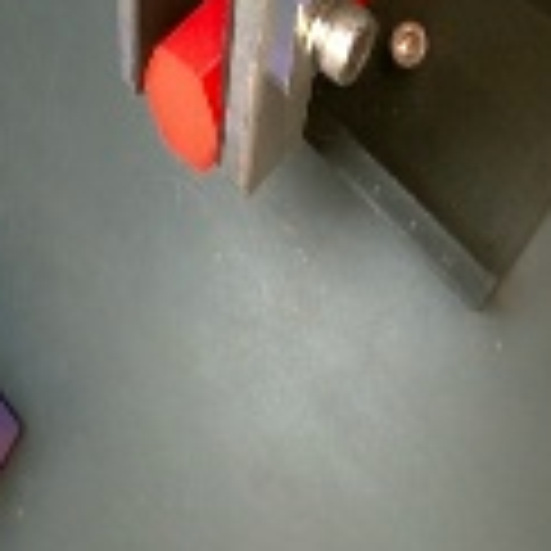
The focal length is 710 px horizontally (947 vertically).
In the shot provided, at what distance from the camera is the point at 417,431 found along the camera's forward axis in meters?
0.208

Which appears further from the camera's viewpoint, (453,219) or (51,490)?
(51,490)

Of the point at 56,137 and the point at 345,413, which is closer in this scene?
the point at 345,413

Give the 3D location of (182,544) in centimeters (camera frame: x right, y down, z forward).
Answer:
(-3.0, 6.4, 22.5)

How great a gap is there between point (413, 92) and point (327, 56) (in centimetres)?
8.8

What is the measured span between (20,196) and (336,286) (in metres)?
0.115

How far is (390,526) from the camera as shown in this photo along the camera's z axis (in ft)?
0.687

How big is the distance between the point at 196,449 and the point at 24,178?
95 millimetres

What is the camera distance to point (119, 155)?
0.235 m

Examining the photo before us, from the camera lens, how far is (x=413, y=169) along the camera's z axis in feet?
0.669

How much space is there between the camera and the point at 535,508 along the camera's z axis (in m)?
0.201

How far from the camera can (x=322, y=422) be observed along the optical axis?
21.5 centimetres

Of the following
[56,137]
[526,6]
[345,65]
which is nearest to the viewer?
[345,65]

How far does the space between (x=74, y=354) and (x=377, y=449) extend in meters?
0.102

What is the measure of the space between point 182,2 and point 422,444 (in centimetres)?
11.5

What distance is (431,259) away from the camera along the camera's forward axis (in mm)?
162

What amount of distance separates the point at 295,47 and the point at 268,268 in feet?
0.338

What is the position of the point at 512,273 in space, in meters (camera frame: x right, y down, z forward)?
(0.063, -0.001, 0.204)

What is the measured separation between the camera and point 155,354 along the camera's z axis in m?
0.229

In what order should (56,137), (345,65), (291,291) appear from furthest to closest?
1. (56,137)
2. (291,291)
3. (345,65)

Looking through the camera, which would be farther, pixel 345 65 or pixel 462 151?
pixel 462 151

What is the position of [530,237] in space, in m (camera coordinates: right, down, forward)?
(0.067, -0.008, 0.202)

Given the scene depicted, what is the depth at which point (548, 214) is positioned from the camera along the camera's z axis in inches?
7.94
